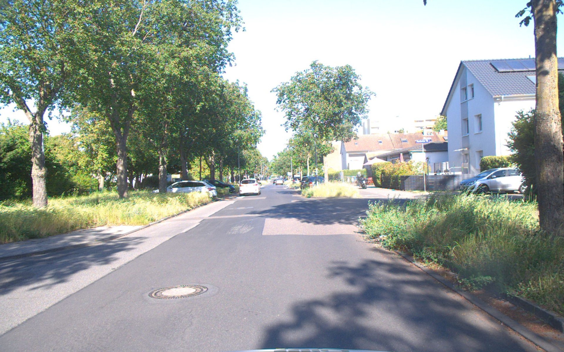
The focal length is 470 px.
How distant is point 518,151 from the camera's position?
17325 mm

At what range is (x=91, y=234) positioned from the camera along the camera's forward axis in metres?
14.4

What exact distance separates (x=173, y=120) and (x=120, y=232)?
18596mm

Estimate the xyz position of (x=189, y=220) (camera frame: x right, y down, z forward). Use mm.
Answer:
(-3765, 1756, 18446)

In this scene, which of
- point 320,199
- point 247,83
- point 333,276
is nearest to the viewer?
point 333,276

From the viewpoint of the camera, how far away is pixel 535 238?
642 centimetres

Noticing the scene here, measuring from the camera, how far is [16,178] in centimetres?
3167

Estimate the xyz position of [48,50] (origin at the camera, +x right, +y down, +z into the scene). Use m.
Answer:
(-6.95, -3.42, 13.82)

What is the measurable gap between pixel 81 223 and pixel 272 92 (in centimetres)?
2175

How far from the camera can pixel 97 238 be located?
13503 mm

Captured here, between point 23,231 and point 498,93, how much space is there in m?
32.6

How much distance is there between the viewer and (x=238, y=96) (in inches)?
1581

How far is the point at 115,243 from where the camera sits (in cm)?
1226

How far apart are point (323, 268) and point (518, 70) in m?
36.2

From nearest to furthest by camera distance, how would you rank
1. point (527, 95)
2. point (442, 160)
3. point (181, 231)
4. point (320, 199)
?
point (181, 231) → point (320, 199) → point (527, 95) → point (442, 160)

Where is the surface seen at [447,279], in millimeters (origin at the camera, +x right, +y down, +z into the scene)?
(2407, 1519, 7112)

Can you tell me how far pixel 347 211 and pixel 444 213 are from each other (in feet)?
35.2

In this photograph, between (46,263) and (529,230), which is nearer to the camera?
(529,230)

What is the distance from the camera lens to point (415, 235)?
8692 mm

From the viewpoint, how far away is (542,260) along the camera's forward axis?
5899mm

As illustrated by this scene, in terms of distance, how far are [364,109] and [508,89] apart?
37.1 feet

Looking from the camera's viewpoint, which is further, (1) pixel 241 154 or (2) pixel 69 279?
(1) pixel 241 154

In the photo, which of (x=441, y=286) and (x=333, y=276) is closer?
(x=441, y=286)
